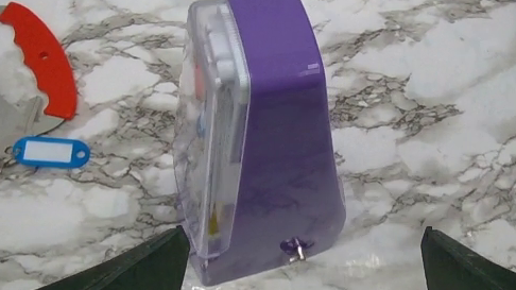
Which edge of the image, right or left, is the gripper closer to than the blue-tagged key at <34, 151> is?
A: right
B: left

A

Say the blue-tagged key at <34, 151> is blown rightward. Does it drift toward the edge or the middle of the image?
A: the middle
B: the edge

A

